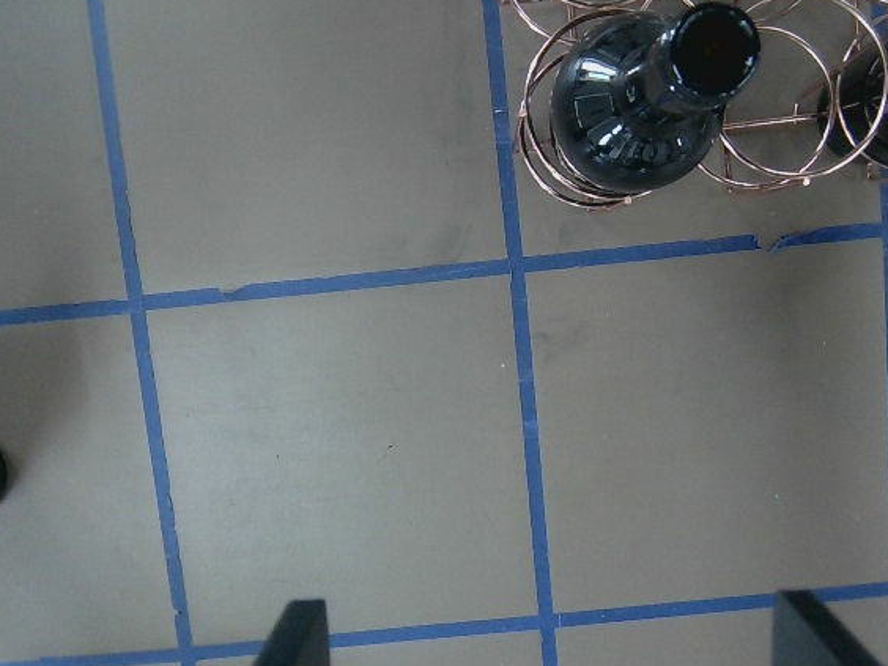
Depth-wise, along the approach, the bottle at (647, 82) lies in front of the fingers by 0.100 m.
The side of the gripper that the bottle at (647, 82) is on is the right.
